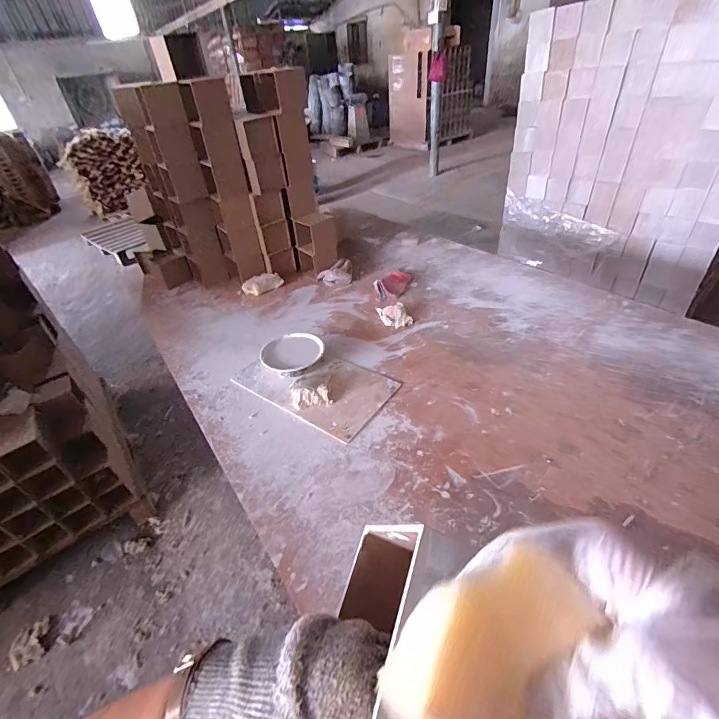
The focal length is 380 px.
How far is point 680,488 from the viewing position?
707 mm

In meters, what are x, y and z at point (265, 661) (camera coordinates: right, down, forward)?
(-0.057, 0.181, 0.227)

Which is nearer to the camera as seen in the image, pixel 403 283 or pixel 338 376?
pixel 338 376

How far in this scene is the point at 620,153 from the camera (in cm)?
178.1

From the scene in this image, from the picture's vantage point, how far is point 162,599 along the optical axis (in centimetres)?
132.3

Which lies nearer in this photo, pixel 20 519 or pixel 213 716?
pixel 213 716

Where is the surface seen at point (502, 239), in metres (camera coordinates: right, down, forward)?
(0.847, -0.715, 2.305)

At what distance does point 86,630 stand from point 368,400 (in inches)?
50.07

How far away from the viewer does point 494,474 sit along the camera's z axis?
29.69 inches

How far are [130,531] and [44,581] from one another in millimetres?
304

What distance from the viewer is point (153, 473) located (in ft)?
5.567

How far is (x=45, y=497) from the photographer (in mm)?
1267

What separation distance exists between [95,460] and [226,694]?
140.3cm

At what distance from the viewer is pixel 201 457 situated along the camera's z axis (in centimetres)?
177.7

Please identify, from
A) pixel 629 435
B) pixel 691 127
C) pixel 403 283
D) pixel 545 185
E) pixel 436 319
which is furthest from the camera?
pixel 545 185

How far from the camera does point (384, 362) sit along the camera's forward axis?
1.066m

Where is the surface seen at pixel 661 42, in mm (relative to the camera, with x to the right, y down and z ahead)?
(1166, -1225, 1519)

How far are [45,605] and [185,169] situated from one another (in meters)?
1.629

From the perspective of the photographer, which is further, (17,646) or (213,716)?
(17,646)

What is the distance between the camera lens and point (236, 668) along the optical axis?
22.8 cm

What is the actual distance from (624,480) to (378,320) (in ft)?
2.458

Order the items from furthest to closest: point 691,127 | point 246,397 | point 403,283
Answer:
point 691,127 > point 403,283 > point 246,397

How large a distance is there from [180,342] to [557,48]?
205.1cm
